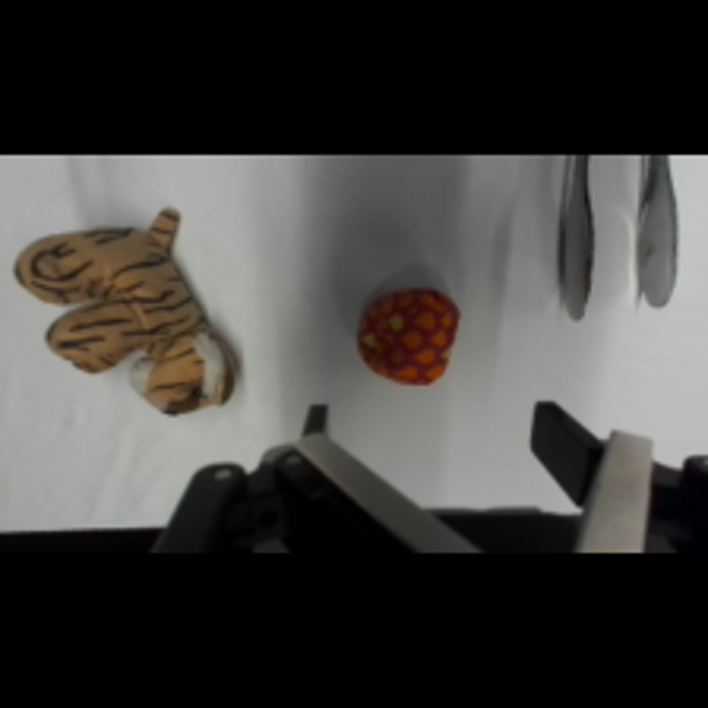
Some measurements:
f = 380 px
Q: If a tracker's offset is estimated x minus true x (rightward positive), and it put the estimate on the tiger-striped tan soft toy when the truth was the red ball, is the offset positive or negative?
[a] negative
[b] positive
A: a
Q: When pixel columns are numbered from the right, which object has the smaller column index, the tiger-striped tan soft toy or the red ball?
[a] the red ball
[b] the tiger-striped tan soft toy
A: a
